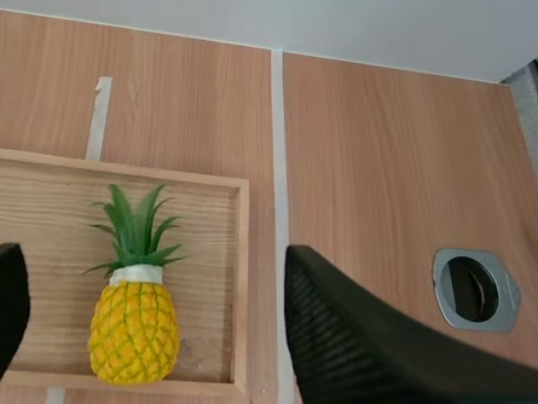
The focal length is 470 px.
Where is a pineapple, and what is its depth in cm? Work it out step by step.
Pixel: (134, 330)
Opposite edges: (134, 211), (134, 382)
Span in the image = 382 − 211 = 171 px
True span ≈ 10.7 cm
Depth = focal length × true span ÷ span in the image = 470 × 10.7 ÷ 171 = 29.4 cm
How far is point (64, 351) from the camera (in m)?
0.32
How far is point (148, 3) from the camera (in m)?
0.42
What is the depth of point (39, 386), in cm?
30.1
